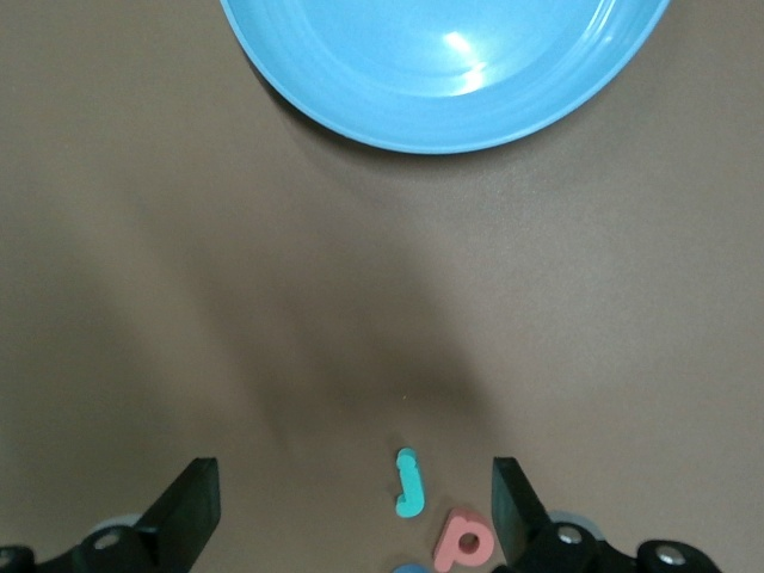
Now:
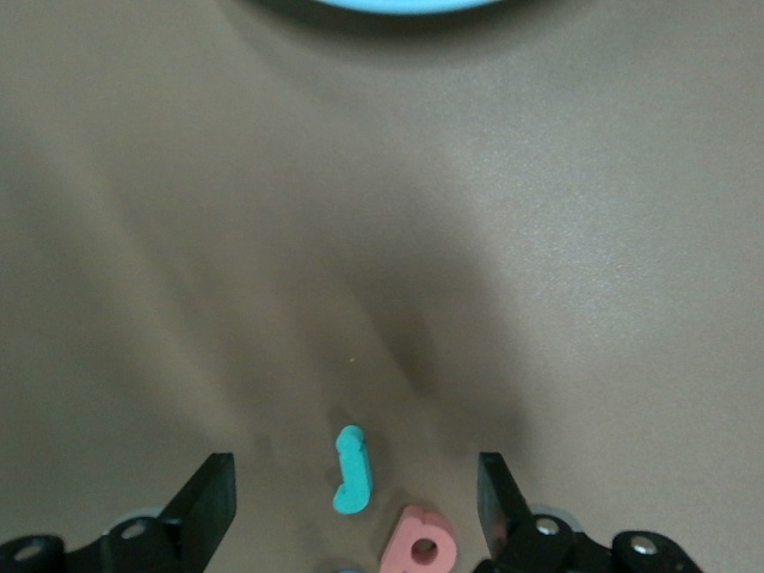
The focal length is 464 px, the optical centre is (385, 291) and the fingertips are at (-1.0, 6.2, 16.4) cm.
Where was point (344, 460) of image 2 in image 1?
[403, 475]
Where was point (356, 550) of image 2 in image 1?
[414, 547]
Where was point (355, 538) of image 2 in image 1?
[413, 537]
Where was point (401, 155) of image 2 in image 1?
[436, 242]
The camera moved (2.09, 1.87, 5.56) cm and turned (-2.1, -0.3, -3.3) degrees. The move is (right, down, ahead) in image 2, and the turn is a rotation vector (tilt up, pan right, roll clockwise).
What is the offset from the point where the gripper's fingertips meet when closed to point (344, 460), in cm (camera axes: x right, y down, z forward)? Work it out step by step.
Same point in image 1: (403, 475)
Lens distortion: small
Corrected for the turn = (403, 475) rotated by (2.1, 0.3, 3.3) degrees = (395, 456)
Disparity in x = 395 - 344 = 51 px
Pixels from centre = 395 - 385 = 10 px
Depth = (focal length · move right - pixels from centre · move ahead) / disparity = (464 · 2.09 - 10 · 5.56) / 51 = (969.76 - 55.6) / 51 = 914.16 / 51 = 17.9 cm
Right of the camera = (x - centre x) · depth / focal length = (344 - 385) · 17.9 / 464 = -1.6 cm
Down from the camera = (y - centre y) · depth / focal length = (460 - 291) · 17.9 / 464 = 6.5 cm
From the fingertips = (right, down, depth) - fingertips = (-1.6, 6.5, 17.9) - (-1.0, 6.2, 16.4) = (-0.6, 0.3, 1.5) cm
If I closed now, would that point be between the fingertips? maybe
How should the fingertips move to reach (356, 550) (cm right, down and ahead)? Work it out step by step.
Same point in image 1: (414, 547)
Lens distortion: small
Corrected for the turn = (414, 547) rotated by (2.1, 0.3, 3.3) degrees = (402, 527)
Disparity in x = 402 - 356 = 46 px
Pixels from centre = 402 - 385 = 17 px
Depth = (focal length · move right - pixels from centre · move ahead) / disparity = (464 · 2.09 - 17 · 5.56) / 46 = (969.76 - 94.52) / 46 = 875.24 / 46 = 19.0 cm
Right of the camera = (x - centre x) · depth / focal length = (356 - 385) · 19.0 / 464 = -1.2 cm
Down from the camera = (y - centre y) · depth / focal length = (550 - 291) · 19.0 / 464 = 10.6 cm
From the fingertips = (right, down, depth) - fingertips = (-1.2, 10.6, 19.0) - (-1.0, 6.2, 16.4) = (-0.2, 4.4, 2.6) cm
If I closed now, would that point be between the fingertips? no
